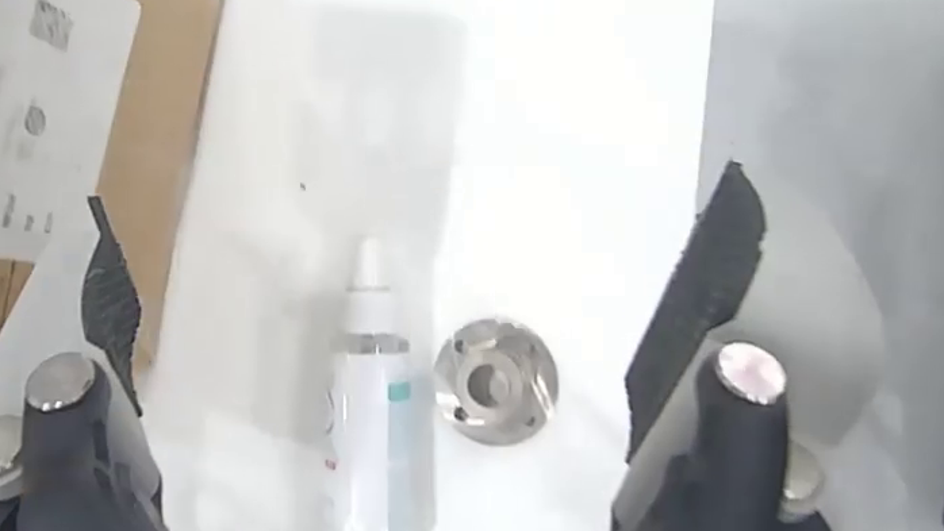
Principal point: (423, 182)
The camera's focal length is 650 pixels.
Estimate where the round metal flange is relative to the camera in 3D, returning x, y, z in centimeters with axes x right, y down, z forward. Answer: 3.8, 8.8, 28.0
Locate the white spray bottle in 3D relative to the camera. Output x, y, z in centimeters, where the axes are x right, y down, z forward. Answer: -1.4, 10.4, 27.5
